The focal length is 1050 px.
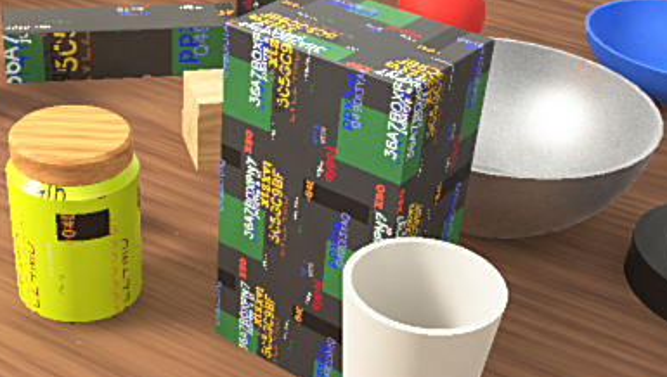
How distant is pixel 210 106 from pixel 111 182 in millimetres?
170

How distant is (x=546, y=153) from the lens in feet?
2.354

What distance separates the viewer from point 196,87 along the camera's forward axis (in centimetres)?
68.4

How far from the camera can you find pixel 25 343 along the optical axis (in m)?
0.525

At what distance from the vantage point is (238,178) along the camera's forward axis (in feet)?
1.606

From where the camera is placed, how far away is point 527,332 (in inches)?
22.45

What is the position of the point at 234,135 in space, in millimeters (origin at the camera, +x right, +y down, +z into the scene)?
(-45, -24, 480)

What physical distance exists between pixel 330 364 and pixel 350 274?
0.313 ft

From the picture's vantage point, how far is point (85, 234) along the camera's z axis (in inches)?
20.01

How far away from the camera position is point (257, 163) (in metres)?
0.478

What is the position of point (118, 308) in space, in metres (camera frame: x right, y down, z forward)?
(-0.113, 0.063, 0.543)

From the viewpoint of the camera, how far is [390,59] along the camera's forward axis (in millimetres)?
437
